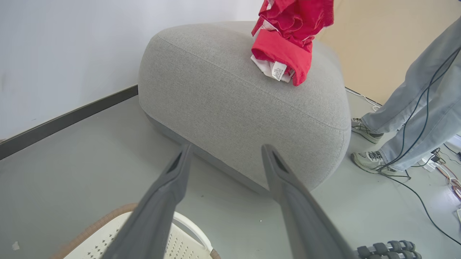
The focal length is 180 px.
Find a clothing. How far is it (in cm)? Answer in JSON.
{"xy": [284, 54], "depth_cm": 33.1}
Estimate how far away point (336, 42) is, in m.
1.49
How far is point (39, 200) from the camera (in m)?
0.36
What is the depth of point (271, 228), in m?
0.47
